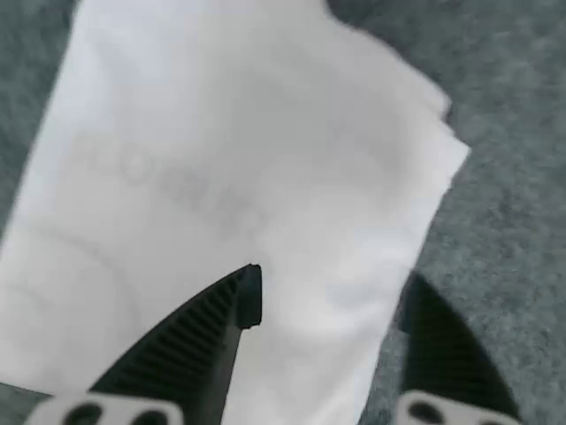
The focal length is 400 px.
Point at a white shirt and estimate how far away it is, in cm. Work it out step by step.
Pixel: (220, 150)
Opposite edges: (32, 149), (409, 272)
Size in pixels = √((409 − 32)² + (272 − 149)²) = 397 px
Physical size ≈ 16.0 cm
Depth = focal length × physical size / size in pixels = 400 × 16.0 / 397 = 16.1 cm
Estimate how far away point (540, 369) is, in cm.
20.6
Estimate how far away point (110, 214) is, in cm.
15.4
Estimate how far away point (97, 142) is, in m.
0.152
